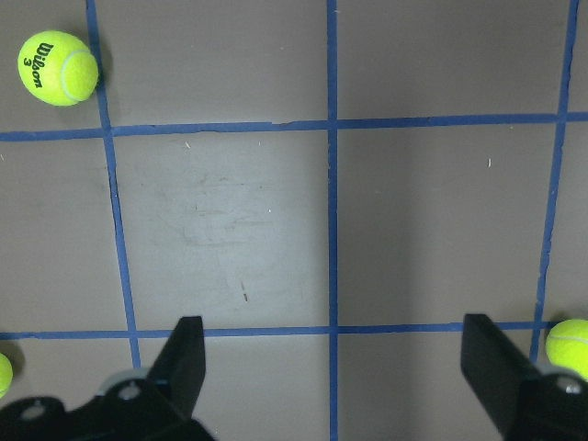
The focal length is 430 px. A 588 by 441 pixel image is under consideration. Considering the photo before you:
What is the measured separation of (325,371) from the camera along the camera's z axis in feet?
1.709

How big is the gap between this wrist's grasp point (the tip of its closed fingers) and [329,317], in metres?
0.354

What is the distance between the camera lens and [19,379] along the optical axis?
1.727 ft

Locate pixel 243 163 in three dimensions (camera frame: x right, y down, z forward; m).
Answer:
(-0.063, -0.060, 0.461)

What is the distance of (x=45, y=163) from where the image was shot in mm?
462

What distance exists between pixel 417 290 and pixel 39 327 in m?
0.447

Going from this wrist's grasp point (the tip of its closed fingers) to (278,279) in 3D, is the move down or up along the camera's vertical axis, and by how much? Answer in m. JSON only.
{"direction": "down", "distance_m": 0.031}

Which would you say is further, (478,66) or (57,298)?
(57,298)

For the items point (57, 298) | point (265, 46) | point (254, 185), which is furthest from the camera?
point (57, 298)

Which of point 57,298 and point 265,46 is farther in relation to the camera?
point 57,298

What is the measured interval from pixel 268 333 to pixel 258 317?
0.076ft

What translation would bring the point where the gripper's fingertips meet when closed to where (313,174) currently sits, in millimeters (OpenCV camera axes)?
(2, -87, 304)

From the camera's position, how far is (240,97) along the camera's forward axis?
0.444 m

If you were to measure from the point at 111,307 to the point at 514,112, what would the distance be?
49.5 centimetres

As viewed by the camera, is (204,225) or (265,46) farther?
(204,225)

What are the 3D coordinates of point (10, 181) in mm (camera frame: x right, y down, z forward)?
(-317, -41, 467)

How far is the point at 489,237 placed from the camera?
47.9 cm

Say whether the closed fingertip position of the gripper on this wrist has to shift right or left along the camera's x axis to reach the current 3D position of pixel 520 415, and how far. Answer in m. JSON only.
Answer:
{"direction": "right", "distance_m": 0.030}

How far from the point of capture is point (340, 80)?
44.0 centimetres

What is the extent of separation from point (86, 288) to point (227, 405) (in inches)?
8.68

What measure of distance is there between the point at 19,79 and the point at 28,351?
31.6 centimetres

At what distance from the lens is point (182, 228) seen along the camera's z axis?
1.570 ft

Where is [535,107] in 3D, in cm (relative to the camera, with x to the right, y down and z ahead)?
(24.2, -11.5, 44.5)

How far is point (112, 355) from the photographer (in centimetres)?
51.7

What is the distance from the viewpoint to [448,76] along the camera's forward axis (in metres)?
0.439

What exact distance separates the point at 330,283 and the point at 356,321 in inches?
2.25

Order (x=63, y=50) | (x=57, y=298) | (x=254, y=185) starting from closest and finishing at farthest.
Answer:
1. (x=63, y=50)
2. (x=254, y=185)
3. (x=57, y=298)
